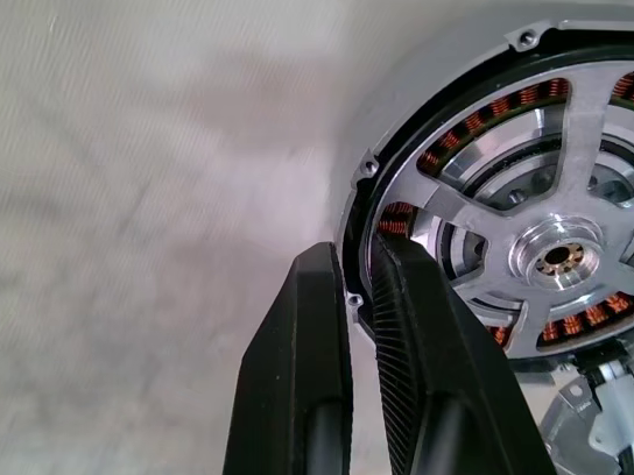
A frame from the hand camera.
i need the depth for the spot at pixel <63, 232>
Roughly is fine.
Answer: about 12 centimetres
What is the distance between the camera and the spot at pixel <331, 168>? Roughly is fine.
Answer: about 13 centimetres
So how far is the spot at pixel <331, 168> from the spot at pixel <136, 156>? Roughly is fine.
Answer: about 5 centimetres
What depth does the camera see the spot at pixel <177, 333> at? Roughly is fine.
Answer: about 14 centimetres
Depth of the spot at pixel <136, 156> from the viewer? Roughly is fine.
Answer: about 12 centimetres
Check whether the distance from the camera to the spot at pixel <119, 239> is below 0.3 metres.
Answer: yep
